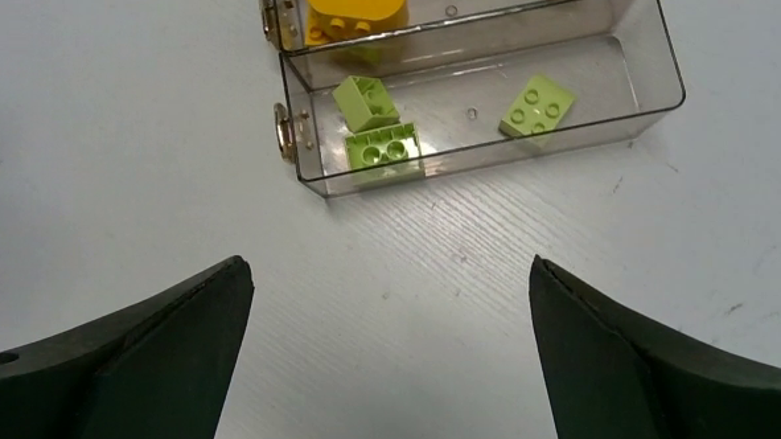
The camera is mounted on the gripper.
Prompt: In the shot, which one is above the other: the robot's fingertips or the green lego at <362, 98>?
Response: The green lego at <362, 98> appears above the robot's fingertips in the shot.

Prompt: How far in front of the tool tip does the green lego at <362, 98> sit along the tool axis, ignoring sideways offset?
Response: It's 18.2 cm.

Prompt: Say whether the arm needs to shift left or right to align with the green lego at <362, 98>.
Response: Pretty sure it's left.

